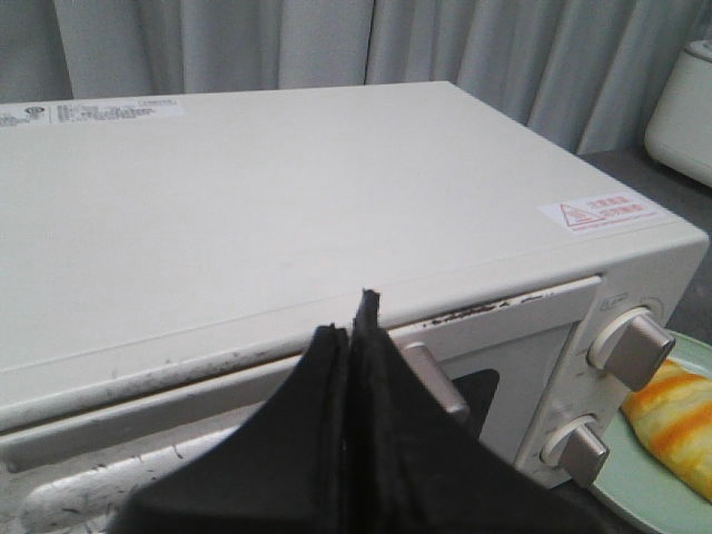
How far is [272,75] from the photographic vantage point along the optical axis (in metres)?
0.559

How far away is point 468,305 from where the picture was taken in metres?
0.184

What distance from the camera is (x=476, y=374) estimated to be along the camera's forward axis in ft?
0.697

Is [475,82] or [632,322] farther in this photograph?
[475,82]

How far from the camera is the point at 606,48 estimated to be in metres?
0.736

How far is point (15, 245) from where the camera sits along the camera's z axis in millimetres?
180

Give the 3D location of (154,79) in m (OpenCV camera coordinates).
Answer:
(-0.192, -0.154, 0.520)

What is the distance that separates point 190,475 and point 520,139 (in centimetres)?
27.9

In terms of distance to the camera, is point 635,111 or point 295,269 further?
point 635,111

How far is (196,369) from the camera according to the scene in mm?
145

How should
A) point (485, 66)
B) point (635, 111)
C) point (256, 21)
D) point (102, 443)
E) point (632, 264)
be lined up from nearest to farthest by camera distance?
point (102, 443) < point (632, 264) < point (256, 21) < point (485, 66) < point (635, 111)

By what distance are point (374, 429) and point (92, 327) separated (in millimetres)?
102

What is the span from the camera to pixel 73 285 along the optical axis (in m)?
0.166

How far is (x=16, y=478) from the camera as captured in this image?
0.426 feet

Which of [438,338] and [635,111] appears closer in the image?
[438,338]

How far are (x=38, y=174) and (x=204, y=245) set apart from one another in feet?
0.286

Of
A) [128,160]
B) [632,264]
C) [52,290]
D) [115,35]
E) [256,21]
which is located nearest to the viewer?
[52,290]

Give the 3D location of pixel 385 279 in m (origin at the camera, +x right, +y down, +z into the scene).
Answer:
(0.010, 0.013, 0.182)

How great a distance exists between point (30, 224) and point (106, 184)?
3.6cm

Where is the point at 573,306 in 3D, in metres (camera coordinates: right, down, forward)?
(0.084, 0.025, 0.212)

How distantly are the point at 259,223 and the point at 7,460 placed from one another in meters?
0.107

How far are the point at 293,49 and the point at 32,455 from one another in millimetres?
463

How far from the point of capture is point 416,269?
0.189 metres
